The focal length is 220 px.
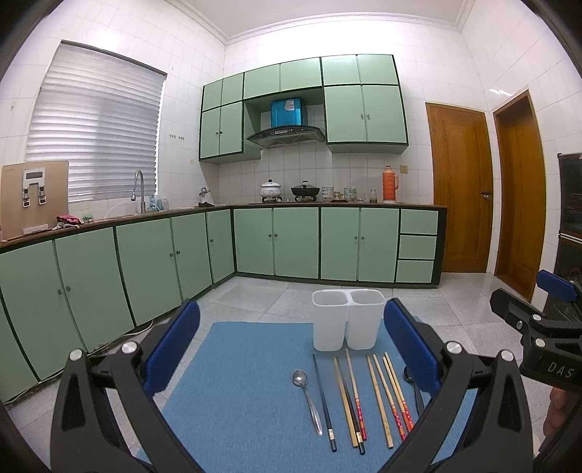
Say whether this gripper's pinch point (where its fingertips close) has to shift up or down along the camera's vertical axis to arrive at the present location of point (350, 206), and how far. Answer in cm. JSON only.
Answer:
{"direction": "up", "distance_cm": 32.7}

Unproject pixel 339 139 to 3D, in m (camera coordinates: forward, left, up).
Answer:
(1.939, -0.442, 0.946)

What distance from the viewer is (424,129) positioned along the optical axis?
6.651 ft

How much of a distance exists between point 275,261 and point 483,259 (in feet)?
8.45

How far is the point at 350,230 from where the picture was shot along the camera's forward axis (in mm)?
1975

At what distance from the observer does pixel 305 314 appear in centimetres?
158.3

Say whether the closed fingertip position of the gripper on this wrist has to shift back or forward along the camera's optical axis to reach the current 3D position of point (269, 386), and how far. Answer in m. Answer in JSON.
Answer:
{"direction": "forward", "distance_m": 0.216}

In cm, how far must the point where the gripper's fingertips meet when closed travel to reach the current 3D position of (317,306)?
30.7

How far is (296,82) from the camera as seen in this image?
1929mm

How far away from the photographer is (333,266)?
6.848 feet

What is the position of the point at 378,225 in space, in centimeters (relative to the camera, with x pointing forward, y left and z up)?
(188.6, -76.3, 12.7)

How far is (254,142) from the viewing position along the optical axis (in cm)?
238.2

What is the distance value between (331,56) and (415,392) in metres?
2.65

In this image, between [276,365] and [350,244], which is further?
[350,244]

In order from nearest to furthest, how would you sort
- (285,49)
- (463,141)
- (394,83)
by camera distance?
(394,83)
(463,141)
(285,49)

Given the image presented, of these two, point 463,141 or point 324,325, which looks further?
point 463,141

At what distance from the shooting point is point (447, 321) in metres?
1.25

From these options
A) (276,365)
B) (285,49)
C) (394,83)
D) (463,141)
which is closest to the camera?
(276,365)

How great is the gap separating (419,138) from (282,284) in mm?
2229

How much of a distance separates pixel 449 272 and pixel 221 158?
3092 mm

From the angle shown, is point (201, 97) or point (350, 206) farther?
point (201, 97)

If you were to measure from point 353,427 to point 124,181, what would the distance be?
7.041ft

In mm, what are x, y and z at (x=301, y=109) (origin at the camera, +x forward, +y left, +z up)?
(2160, -90, 1427)

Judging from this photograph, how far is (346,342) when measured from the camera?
1.535 ft

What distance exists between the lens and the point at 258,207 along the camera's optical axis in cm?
221.3

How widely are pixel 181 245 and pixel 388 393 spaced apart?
66.09 inches

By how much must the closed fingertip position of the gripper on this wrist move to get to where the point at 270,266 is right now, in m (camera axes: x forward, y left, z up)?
(2.163, 0.230, -0.245)
